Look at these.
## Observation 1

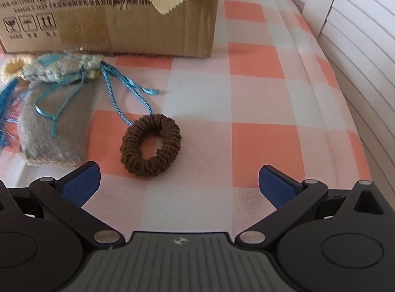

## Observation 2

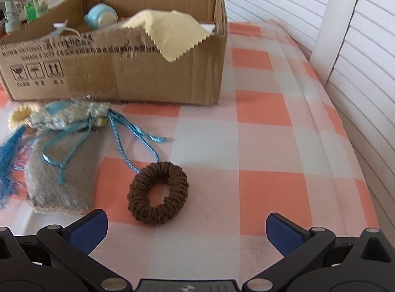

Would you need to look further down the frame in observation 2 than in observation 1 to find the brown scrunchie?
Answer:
yes
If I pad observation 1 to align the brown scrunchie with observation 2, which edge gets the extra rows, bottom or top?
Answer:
top
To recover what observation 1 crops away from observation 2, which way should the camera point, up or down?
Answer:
up
